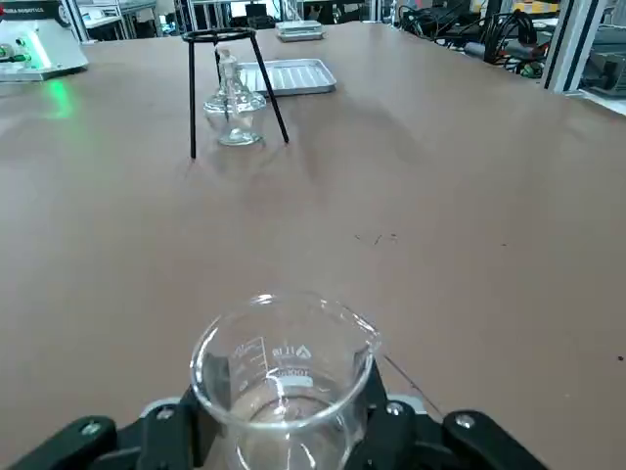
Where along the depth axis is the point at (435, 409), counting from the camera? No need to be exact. 180 millimeters
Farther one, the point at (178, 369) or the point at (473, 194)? the point at (473, 194)
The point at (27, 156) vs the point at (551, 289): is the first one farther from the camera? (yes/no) yes
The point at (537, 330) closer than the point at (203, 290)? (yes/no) yes
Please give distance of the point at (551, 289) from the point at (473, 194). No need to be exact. 129 millimeters
